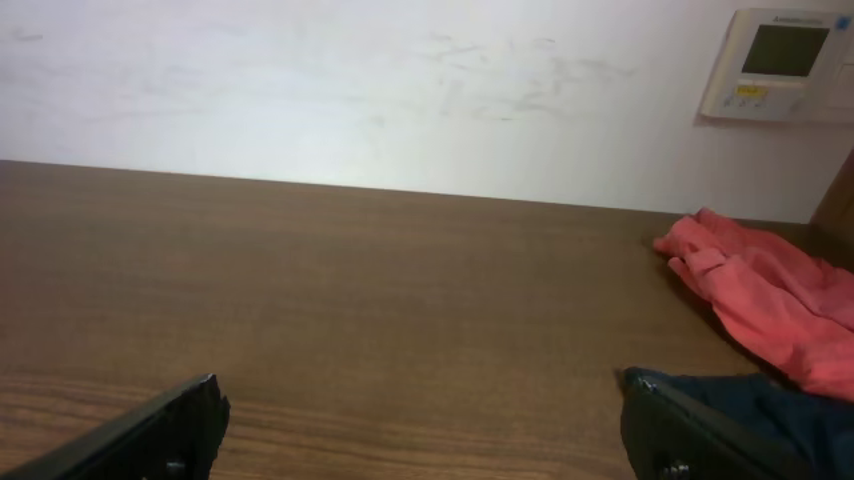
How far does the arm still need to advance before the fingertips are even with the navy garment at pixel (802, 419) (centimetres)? 14.2
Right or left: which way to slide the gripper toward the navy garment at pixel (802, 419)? right
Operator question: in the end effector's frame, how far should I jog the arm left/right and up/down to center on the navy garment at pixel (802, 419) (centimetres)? right: 25.4; down: 15.9
